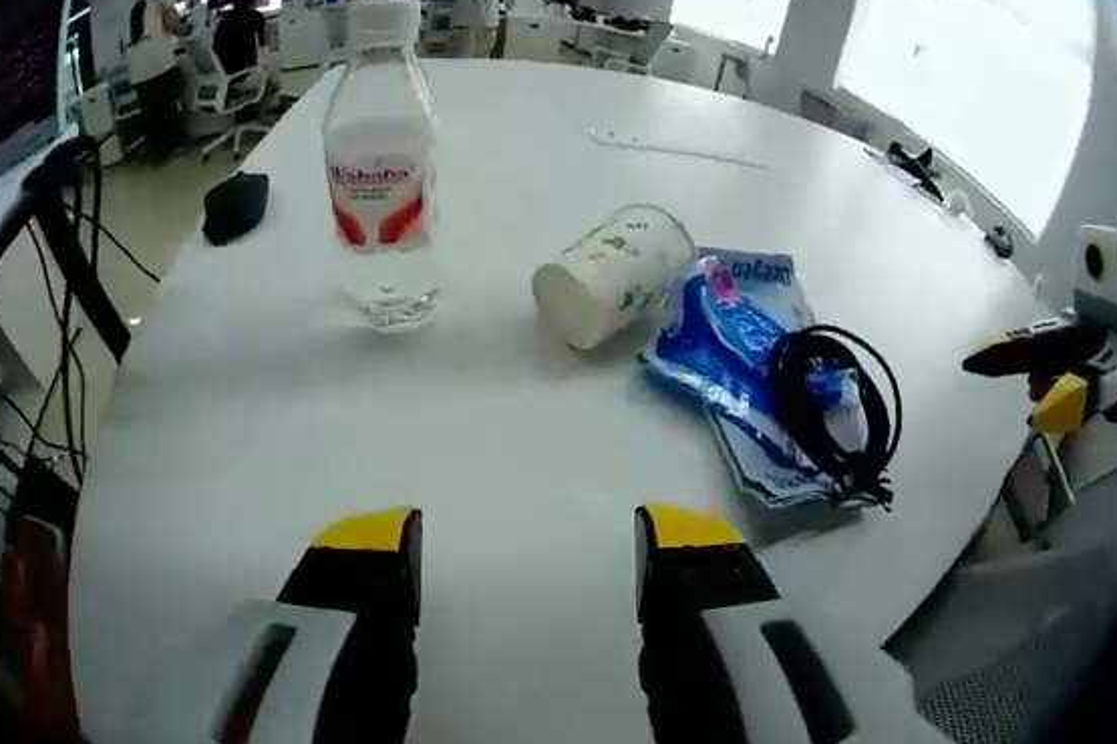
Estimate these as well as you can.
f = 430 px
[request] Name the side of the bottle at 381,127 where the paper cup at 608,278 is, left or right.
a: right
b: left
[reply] a
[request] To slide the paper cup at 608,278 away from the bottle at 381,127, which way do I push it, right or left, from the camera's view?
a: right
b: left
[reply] a
